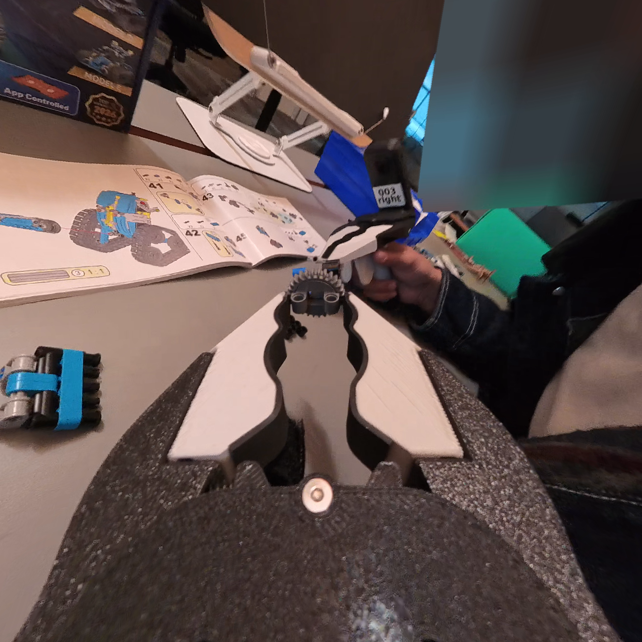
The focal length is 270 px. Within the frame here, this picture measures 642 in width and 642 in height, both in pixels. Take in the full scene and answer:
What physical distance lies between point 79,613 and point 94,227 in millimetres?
228

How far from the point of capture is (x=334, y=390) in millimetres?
238

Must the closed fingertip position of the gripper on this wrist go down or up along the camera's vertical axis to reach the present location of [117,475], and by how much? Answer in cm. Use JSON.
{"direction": "down", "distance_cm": 4.8}

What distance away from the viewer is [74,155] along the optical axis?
0.229 meters

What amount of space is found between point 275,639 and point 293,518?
1.4cm

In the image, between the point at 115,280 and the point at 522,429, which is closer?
the point at 115,280

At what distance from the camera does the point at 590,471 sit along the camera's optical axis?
19.8 centimetres

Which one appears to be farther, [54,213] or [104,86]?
[104,86]

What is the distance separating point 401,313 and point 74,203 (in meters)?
0.391

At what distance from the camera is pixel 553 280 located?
33.6cm

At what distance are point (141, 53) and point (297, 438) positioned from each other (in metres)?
0.361

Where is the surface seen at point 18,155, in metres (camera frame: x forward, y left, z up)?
(0.195, 0.220, 0.120)

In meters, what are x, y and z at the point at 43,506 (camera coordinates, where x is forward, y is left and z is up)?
(0.106, 0.109, -0.073)

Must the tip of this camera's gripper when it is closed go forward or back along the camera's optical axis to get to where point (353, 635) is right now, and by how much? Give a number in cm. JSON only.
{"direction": "back", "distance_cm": 11.6}

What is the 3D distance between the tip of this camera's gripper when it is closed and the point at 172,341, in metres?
0.106

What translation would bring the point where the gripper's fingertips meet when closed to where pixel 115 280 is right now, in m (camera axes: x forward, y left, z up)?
(0.026, 0.137, 0.013)

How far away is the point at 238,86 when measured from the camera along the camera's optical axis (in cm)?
38.2

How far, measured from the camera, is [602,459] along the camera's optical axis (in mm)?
199

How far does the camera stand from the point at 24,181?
0.603 ft

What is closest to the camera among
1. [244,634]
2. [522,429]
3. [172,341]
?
[244,634]

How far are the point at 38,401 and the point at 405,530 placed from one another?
14.8 cm

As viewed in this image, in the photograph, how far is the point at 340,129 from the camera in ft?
1.450

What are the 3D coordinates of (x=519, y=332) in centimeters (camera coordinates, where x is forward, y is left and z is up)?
(35.7, -26.4, -1.6)

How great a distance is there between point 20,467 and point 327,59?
50.5cm

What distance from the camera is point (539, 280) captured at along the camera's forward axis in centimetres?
34.7

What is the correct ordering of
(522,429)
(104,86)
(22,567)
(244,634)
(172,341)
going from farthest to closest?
(522,429), (104,86), (172,341), (22,567), (244,634)

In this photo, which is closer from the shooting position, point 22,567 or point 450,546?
point 450,546
